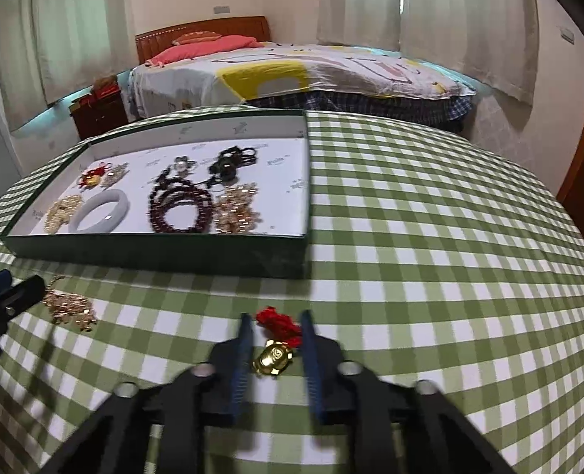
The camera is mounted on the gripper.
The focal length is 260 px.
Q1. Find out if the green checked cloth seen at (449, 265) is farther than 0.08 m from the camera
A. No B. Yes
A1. B

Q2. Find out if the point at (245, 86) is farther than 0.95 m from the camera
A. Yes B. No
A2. B

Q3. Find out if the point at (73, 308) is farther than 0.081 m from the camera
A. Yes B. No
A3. A

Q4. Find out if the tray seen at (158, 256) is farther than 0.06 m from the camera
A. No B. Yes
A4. B

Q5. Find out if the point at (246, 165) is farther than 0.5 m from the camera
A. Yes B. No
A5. B

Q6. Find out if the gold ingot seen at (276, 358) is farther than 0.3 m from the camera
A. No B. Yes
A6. A

